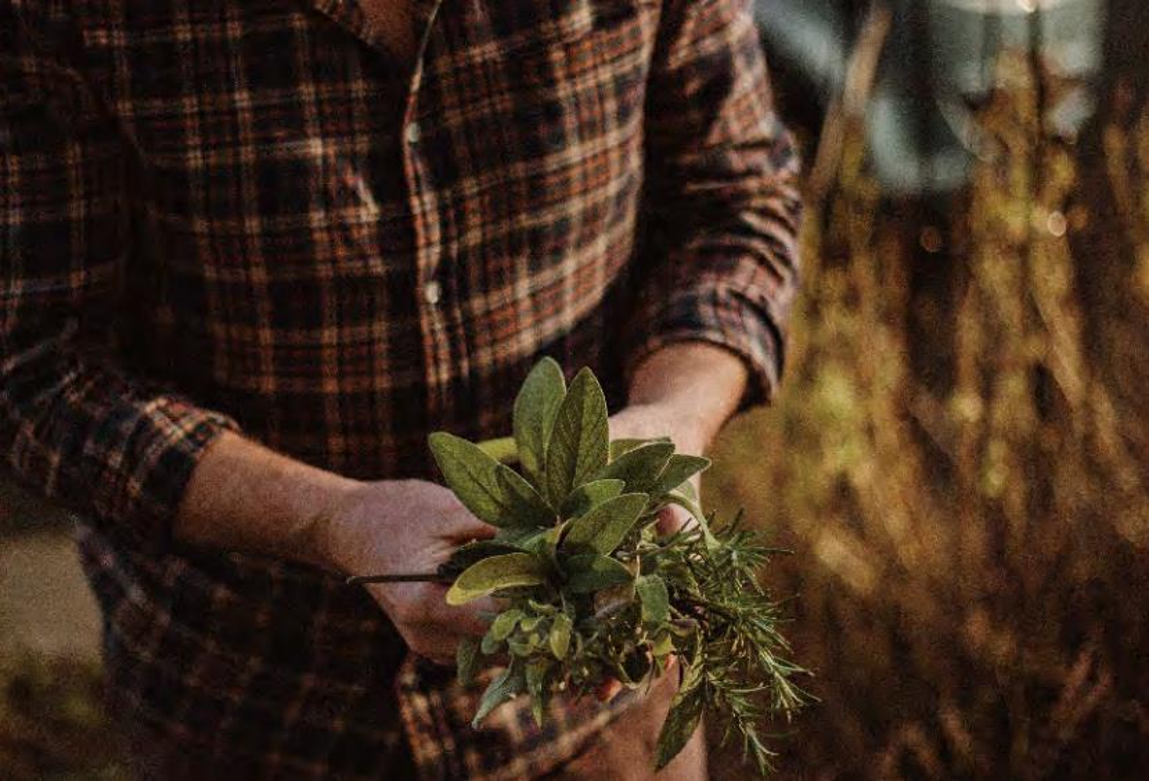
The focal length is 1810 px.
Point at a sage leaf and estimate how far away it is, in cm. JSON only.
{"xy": [577, 438], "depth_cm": 118.9}
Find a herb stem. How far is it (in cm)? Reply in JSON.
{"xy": [395, 578], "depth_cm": 122.6}
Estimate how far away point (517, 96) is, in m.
1.512
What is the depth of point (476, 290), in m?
1.541
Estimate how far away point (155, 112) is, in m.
1.422
